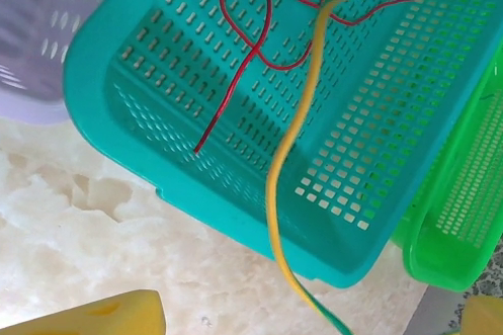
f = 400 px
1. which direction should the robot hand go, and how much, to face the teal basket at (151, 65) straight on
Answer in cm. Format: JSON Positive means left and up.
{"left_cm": 10.6, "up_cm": 1.8}
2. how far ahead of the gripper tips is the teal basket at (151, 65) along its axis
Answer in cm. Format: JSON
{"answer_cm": 19.1}
